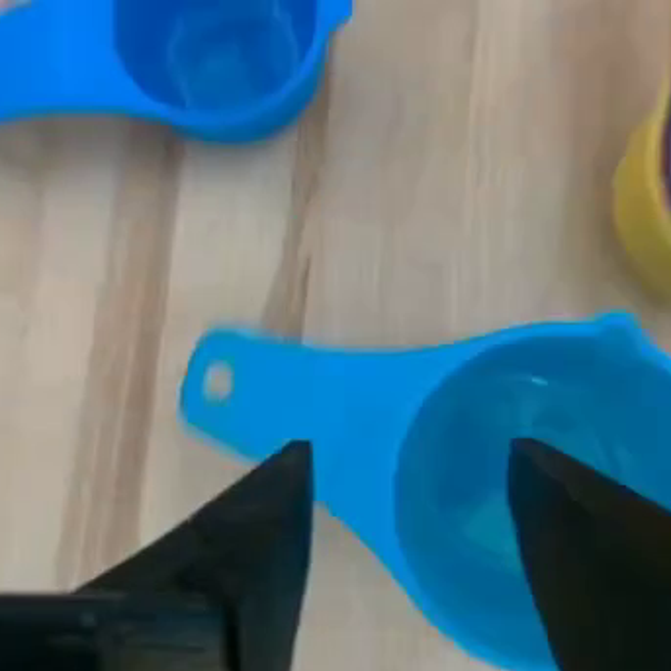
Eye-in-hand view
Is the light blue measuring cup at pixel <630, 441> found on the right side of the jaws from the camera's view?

yes

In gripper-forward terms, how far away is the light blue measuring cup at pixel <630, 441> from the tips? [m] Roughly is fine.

0.06

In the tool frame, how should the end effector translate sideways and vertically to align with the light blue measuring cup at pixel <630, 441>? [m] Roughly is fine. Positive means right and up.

(0.07, -0.03)

